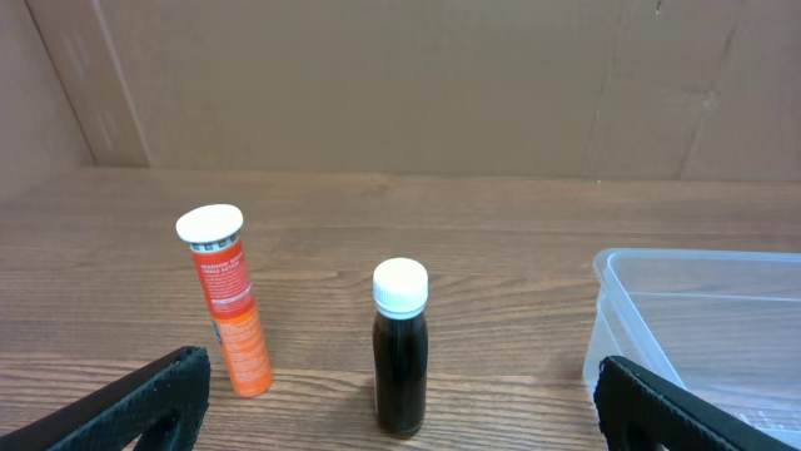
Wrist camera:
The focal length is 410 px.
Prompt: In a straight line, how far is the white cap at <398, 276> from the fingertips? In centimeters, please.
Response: 11.9

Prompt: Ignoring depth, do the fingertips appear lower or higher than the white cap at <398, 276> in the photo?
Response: lower

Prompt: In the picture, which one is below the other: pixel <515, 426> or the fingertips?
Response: pixel <515, 426>

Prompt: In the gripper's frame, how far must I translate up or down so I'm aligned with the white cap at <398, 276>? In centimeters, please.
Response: down by 4.5

